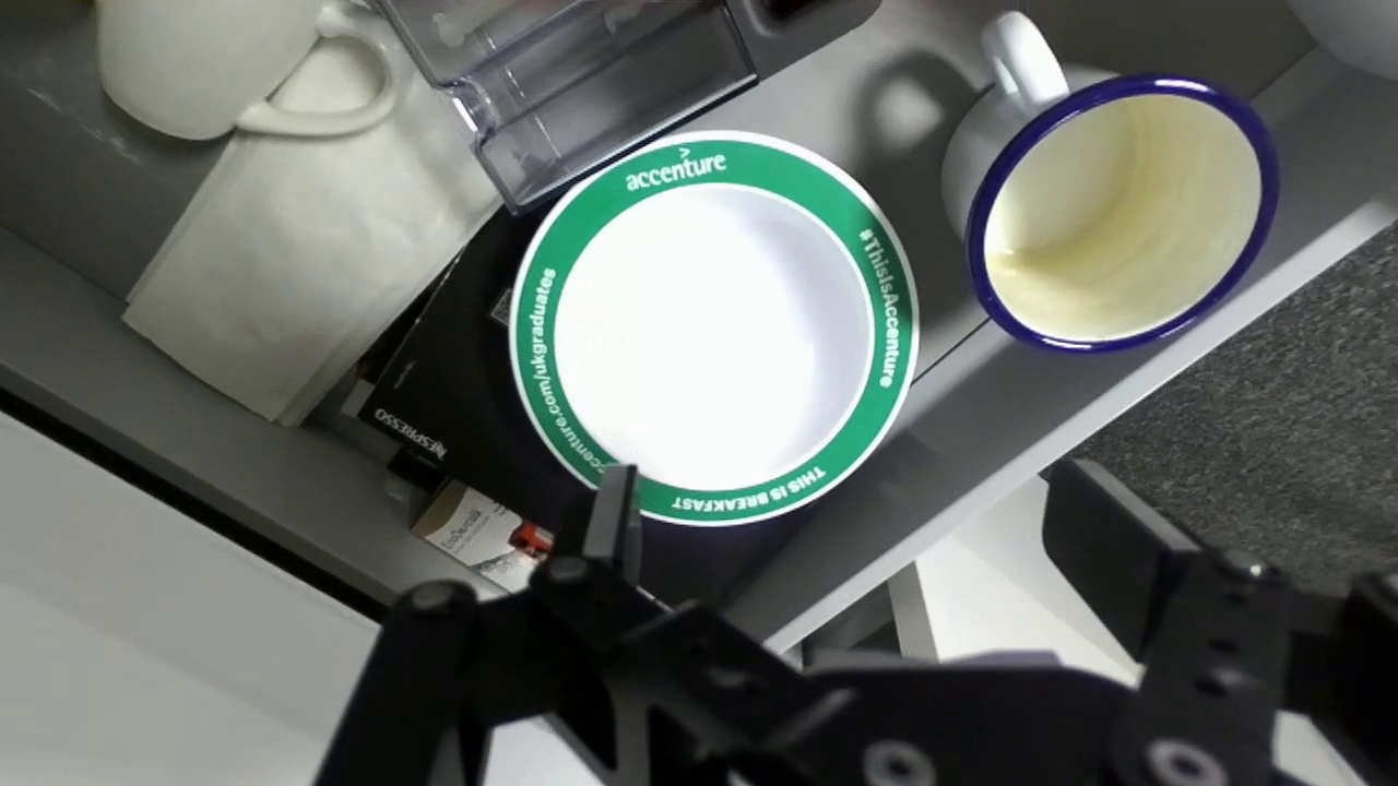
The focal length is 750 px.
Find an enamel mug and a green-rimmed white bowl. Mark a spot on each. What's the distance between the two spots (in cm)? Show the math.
Enamel mug: pixel (1125, 219), depth ≈ 30.1 cm
Green-rimmed white bowl: pixel (710, 338), depth ≈ 31.8 cm
Offset across the image ≈ 17.3 cm
Depth offset = 31.8 − 30.1 = 1.7 cm
Distance = √(offset across the image² + depth offset²) = √(17.3² + 1.7²) = 17.4 cm
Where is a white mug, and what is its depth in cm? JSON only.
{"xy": [209, 66], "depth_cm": 26.6}
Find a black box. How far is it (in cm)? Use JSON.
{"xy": [459, 383], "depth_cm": 34.9}
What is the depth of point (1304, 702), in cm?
10.9
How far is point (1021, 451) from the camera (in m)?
0.303
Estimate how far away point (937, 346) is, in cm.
35.2
